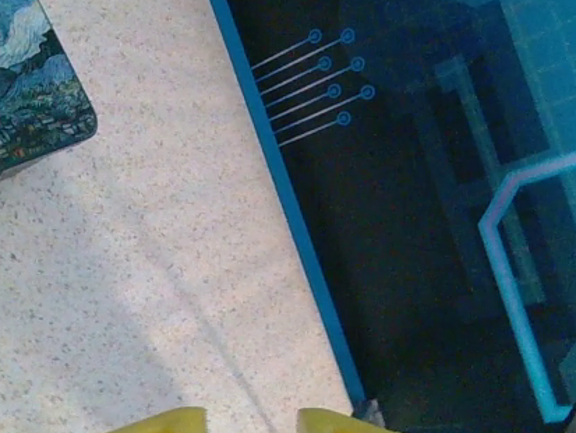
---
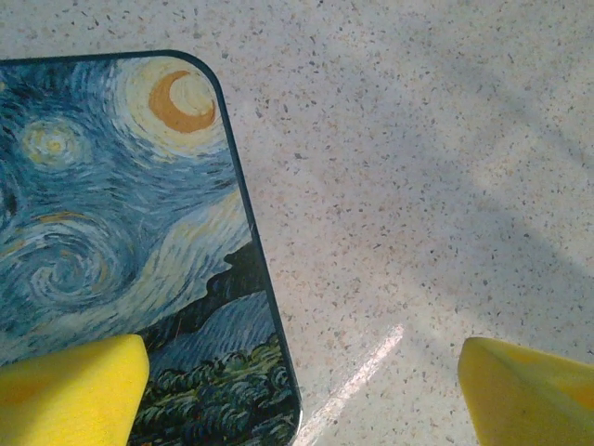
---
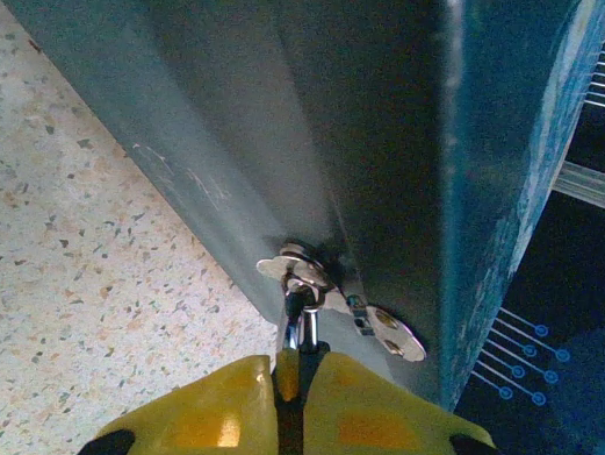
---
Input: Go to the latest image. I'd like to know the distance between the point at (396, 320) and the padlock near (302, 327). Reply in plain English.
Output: The distance from the point at (396, 320) to the padlock near (302, 327) is 2.1 centimeters.
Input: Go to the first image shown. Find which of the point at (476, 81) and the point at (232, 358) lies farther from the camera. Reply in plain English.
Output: As for the point at (476, 81) and the point at (232, 358), the farther away is the point at (476, 81).
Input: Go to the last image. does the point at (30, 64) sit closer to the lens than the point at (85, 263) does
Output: Yep
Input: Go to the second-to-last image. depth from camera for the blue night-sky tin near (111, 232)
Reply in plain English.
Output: From where the picture was taken, the blue night-sky tin near (111, 232) is about 9.9 centimeters away.
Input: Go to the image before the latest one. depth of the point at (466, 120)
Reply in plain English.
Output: The point at (466, 120) appears at a camera distance of 24.4 centimeters.
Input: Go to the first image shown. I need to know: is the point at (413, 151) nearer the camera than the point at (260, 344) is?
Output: Nope
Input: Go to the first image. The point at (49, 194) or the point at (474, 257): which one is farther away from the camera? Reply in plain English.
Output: Between the point at (49, 194) and the point at (474, 257), the one lying at greater depth is the point at (474, 257).
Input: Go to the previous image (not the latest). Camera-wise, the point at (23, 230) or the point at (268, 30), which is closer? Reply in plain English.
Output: Of the point at (23, 230) and the point at (268, 30), the lower depth value goes to the point at (23, 230).
